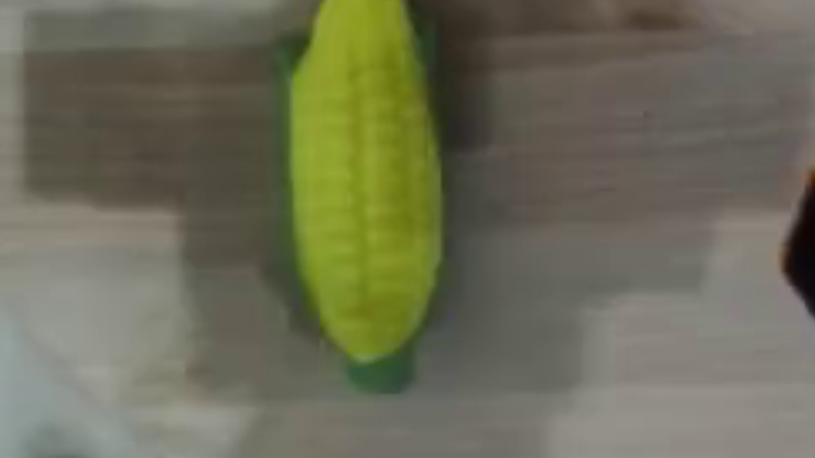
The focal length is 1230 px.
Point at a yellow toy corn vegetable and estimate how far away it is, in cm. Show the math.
Pixel: (362, 153)
Opposite edges: (291, 181), (439, 181)
Size in the image = 439 - 291 = 148 px
True size: about 3.2 cm
Depth = focal length * true size / size in the image = 1230 * 3.2 / 148 = 26.6 cm
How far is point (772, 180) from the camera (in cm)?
29.4
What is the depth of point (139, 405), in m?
0.307
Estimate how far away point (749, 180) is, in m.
0.294
